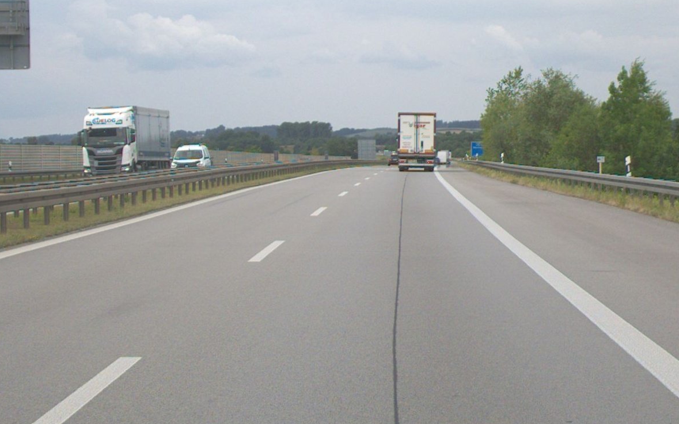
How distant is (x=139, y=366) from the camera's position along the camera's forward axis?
13407 mm

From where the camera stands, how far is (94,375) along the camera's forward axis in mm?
12793

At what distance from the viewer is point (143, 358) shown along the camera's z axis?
13881mm

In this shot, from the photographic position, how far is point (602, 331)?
16.2 metres

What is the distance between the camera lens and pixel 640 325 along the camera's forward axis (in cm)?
1674

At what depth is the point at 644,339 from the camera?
15565 mm

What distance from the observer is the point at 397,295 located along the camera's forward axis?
1959cm

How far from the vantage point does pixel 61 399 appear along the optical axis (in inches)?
461

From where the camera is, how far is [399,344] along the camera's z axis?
15.0 m
